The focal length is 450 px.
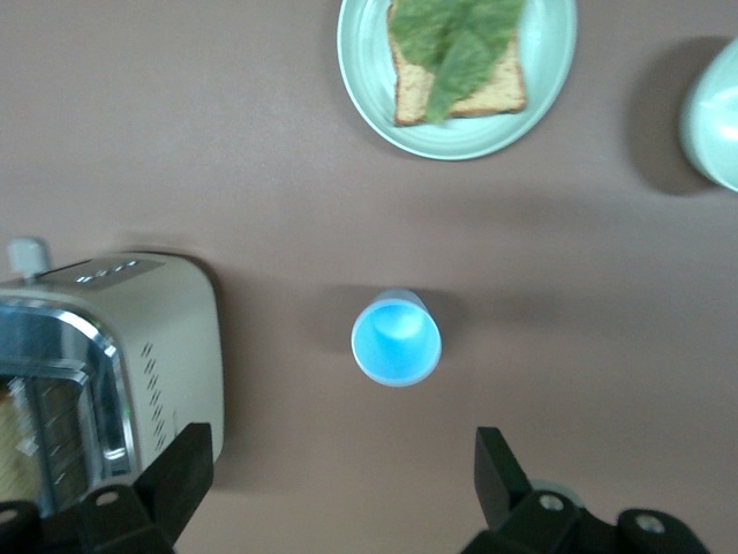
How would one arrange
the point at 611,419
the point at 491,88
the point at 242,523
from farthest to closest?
the point at 242,523, the point at 611,419, the point at 491,88

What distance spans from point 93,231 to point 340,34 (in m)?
0.32

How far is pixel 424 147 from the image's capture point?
412 millimetres

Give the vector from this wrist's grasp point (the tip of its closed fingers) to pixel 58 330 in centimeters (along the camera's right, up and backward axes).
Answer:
(-20.1, 3.0, -13.4)

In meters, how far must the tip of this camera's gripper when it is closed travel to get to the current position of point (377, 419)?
0.35

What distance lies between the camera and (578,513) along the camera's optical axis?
10.1 centimetres

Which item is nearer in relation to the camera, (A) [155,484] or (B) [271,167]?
(A) [155,484]

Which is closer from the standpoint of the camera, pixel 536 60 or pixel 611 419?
pixel 536 60

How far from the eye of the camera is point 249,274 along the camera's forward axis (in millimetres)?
467

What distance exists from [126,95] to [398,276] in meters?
0.32

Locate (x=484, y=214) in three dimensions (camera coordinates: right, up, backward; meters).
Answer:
(0.109, 0.066, -0.435)

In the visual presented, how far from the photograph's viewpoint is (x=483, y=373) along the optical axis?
0.48 metres

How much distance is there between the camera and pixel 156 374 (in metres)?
0.35

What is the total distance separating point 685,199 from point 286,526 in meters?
0.56

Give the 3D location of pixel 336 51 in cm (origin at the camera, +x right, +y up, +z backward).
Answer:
(-3.4, 21.2, -40.9)

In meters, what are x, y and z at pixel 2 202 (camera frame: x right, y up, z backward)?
(-0.389, 0.084, -0.466)

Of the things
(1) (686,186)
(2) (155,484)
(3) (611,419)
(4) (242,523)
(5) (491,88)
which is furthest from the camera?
(4) (242,523)

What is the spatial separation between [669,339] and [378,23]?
41.7cm

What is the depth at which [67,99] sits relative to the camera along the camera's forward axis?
43.6cm

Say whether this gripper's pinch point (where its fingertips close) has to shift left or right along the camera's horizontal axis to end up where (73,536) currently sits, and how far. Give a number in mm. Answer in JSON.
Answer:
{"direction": "left", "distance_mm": 56}

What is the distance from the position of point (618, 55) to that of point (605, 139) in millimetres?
71

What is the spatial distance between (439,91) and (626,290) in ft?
0.88

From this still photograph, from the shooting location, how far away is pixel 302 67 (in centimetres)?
41.4

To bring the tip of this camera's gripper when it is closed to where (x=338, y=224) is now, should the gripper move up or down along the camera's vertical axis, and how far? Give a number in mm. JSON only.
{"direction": "up", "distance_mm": 120}

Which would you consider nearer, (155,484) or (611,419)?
(155,484)

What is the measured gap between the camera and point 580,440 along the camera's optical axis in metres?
0.49

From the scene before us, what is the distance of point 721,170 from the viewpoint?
15.18 inches
